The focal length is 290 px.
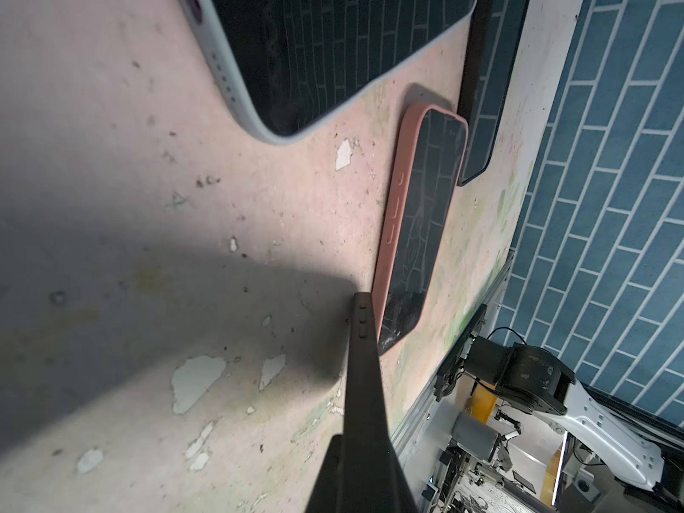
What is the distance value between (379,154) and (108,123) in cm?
10.7

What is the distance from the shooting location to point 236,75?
0.251ft

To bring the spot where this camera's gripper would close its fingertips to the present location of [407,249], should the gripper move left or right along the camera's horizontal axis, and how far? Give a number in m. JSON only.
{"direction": "right", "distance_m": 0.037}

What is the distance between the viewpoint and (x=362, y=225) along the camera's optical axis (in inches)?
6.06

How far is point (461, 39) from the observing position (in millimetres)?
178

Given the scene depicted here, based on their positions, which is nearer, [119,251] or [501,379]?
[119,251]

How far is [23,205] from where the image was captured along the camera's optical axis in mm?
62

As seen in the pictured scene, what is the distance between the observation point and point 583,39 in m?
0.49

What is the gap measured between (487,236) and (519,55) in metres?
0.20

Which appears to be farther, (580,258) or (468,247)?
(580,258)

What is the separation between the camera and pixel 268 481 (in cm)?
15.4

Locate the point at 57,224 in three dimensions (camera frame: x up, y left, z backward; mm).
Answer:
(6, 61, -66)

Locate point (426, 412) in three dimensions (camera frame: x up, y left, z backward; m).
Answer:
(-0.227, -0.132, -0.423)

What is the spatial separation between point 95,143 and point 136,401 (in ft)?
0.22

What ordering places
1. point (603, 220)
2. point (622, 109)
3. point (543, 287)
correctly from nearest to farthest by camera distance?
point (622, 109) → point (603, 220) → point (543, 287)

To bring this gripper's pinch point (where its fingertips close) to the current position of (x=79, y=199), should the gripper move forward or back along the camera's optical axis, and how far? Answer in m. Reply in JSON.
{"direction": "back", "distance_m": 0.022}

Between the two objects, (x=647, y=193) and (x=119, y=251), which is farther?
(x=647, y=193)

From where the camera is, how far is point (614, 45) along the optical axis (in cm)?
46.4

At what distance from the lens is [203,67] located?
0.261 feet

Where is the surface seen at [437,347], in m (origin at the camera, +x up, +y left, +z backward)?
(-0.112, -0.124, -0.360)

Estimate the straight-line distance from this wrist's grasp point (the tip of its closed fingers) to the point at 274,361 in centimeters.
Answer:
5.6

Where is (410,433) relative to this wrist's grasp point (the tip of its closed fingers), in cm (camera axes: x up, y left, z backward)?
(-17.5, -9.2, -29.3)

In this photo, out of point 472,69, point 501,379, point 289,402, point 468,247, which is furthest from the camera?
point 501,379

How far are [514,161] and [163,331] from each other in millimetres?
441

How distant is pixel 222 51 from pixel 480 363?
19.01 inches

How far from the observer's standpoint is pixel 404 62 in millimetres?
124

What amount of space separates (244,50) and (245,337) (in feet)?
0.28
